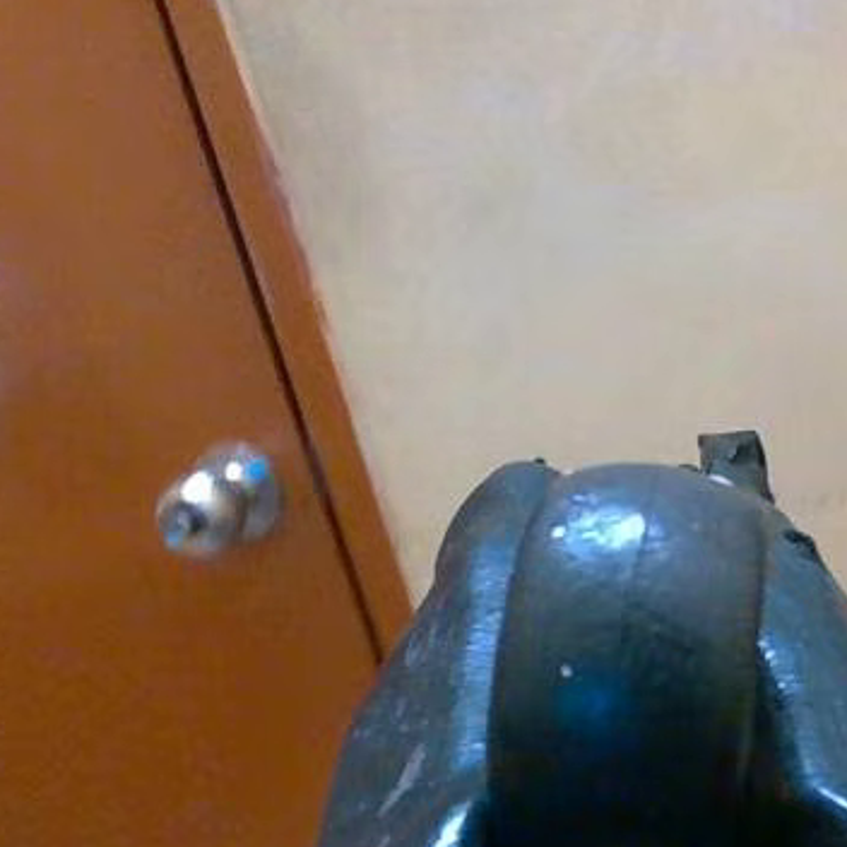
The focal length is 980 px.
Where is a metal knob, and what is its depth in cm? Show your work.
Location: (222, 499)
Edges: (156, 524), (276, 479)
Span in the image = sqrt((276 - 156)**2 + (524 - 479)**2) = 128 px
Actual span ~ 7.9 cm
Depth = focal length * actual span / span in the image = 980 * 7.9 / 128 = 60.5 cm
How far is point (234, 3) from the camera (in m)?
0.525
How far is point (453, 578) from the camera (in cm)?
7.5
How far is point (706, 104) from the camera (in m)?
0.469
